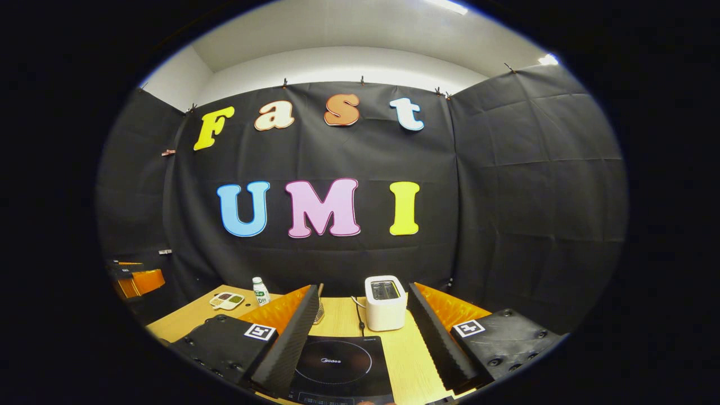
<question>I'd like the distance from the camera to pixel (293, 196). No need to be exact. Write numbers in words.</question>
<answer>nine hundred five millimetres</answer>
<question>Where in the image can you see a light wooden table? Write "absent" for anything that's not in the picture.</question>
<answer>(349, 315)</answer>
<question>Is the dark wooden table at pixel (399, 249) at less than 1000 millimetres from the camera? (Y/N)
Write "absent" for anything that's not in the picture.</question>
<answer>absent</answer>
